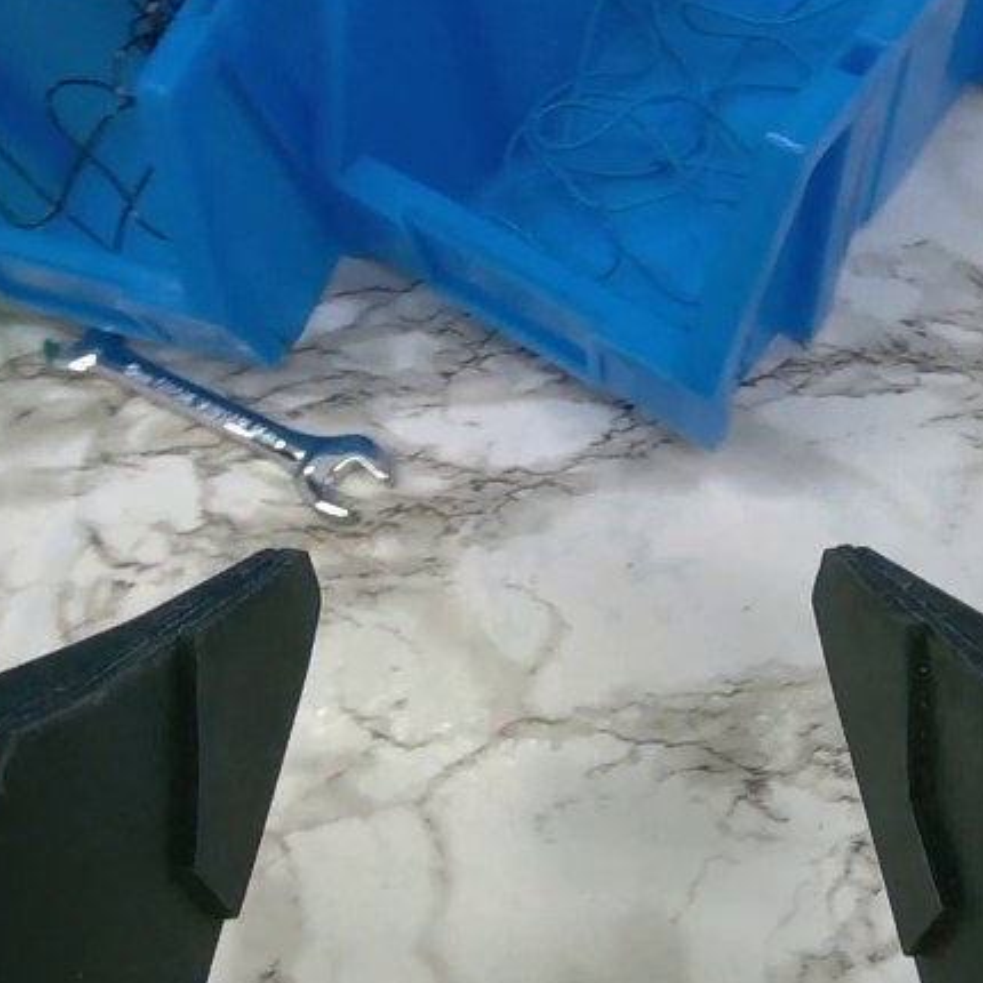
Operator: If the gripper moves 0.1 m in the direction it points, is it still short of the blue bin located at (x=88, y=78), or not?
a) No b) Yes
Robot: b)
Operator: What's the range from the camera to the small wrench located at (x=316, y=460)?
a) 0.297 m b) 0.144 m
Robot: a)
Operator: Looking at this frame, should the TCP go left to align with the blue bin located at (x=88, y=78)?
a) No b) Yes
Robot: b)
